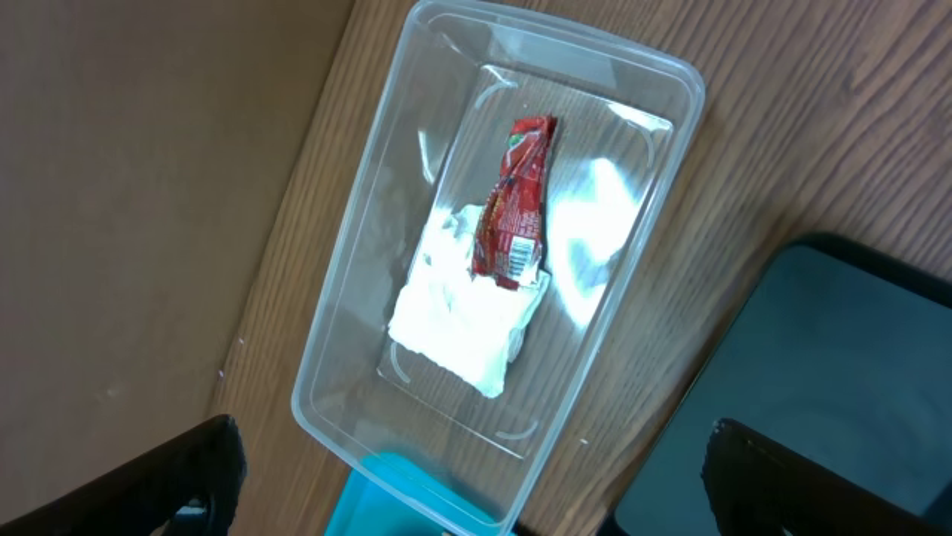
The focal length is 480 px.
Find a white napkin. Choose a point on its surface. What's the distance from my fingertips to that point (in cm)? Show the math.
Where the fingertips would meet: pixel (470, 443), depth ~ 9.5 cm
White napkin: pixel (461, 319), depth ~ 40.3 cm
Forward = object depth - fingertip depth = 40.3 - 9.5 = 30.8 cm
Right of the fingertips ~ -0.8 cm
Down from the fingertips ~ 0.9 cm
Total distance = sqrt(forward**2 + right**2 + down**2) = sqrt(30.8**2 + (-0.8)**2 + 0.9**2) = 30.8 cm
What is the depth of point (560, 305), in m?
0.38
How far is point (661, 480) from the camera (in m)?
0.36
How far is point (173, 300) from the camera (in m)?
0.42
